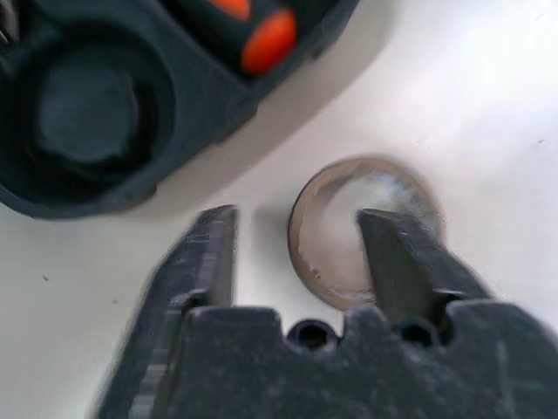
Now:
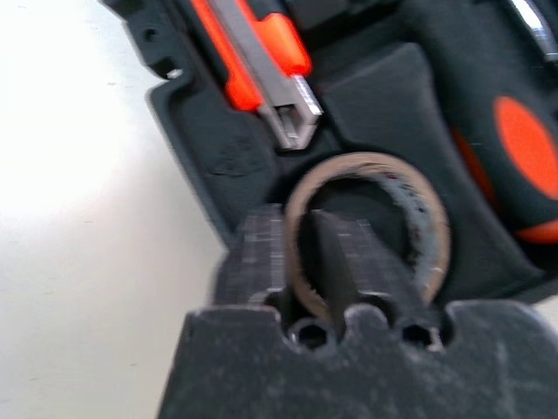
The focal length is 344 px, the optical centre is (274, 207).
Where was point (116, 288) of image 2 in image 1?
out of view
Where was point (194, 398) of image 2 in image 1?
on the gripper
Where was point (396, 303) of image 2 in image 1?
on the gripper
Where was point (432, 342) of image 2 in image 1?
on the gripper
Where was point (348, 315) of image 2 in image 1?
on the gripper
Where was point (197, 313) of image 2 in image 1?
on the gripper
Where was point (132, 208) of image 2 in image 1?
out of view
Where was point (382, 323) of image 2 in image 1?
on the gripper
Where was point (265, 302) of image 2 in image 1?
on the gripper
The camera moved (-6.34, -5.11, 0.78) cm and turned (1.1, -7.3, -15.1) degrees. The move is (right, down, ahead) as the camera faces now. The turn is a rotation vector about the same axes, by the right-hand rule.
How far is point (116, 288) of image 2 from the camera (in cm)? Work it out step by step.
In image 1: out of view, so can't triangulate
Depth ≈ 13.0 cm
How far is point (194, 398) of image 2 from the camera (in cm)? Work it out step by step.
In image 1: it moves with the camera, so can't triangulate
Depth ≈ 4.5 cm
